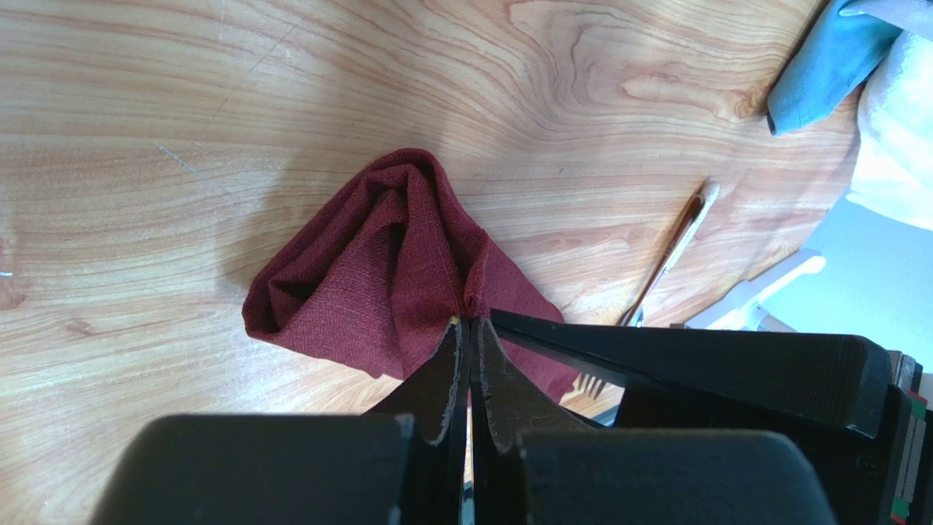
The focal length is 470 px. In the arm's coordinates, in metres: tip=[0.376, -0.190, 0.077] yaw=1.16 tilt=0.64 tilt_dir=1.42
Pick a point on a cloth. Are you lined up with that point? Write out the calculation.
Cloth: pixel (390, 265)
Where the gripper would land, going straight down: (434, 288)
Error right in the picture ≈ -0.005 m
Error up in the picture ≈ -0.003 m
Picture right, in the arm's axes = (cos(yaw), sin(yaw)) = (cos(1.16), sin(1.16)) = (0.399, 0.917)
Picture up, in the arm's axes = (-sin(yaw), cos(yaw)) = (-0.917, 0.399)
Move = error right × picture right + error up × picture up = -0.005 × (0.399, 0.917) + (-0.003) × (-0.917, 0.399) = (0.001, -0.006) m
Goal = tip + move = (0.376, -0.190) + (0.001, -0.006) = (0.377, -0.196) m
Length of the move = √(0.001² + (-0.006)²) = 0.006 m
Lined up (within 0.02 m)? 0.006 < 0.02, so yes
